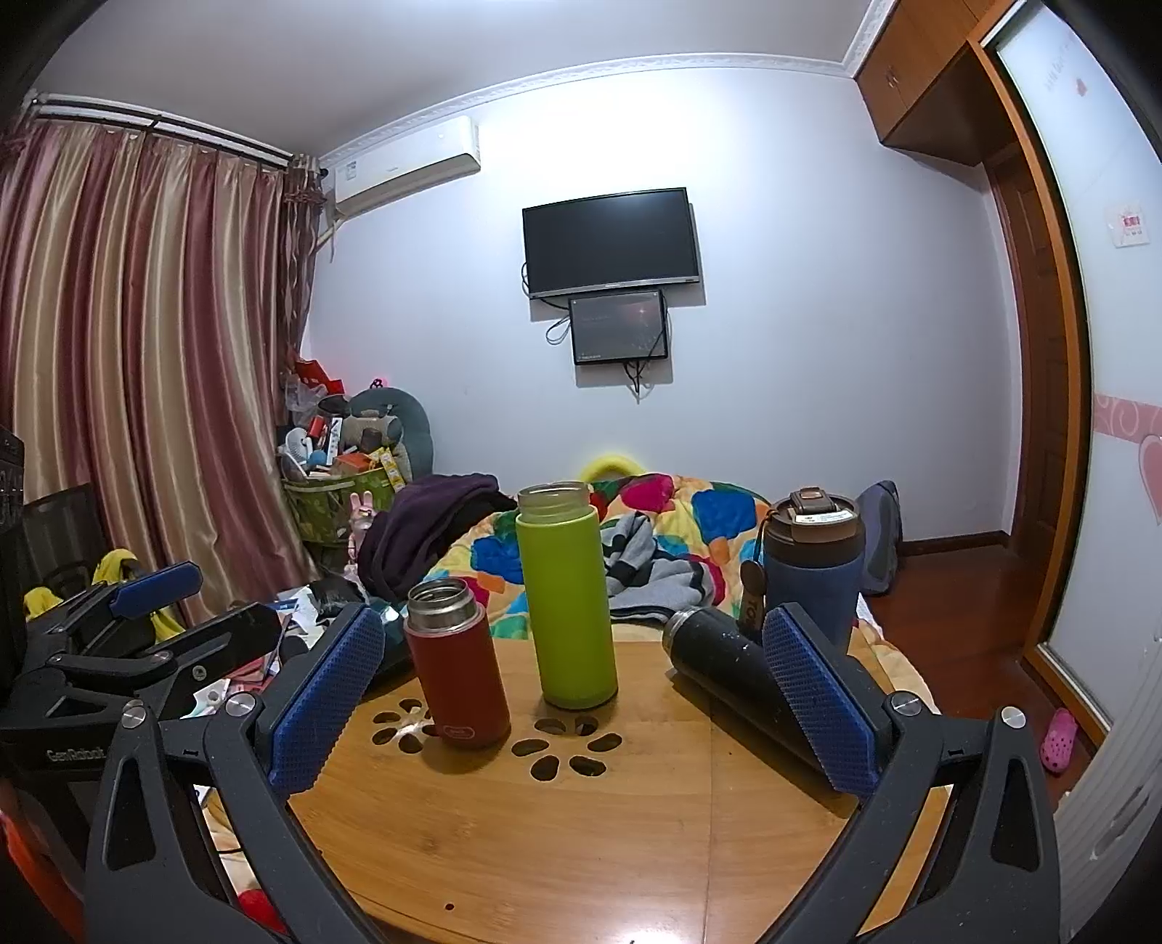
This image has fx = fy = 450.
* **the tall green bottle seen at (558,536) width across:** 60mm
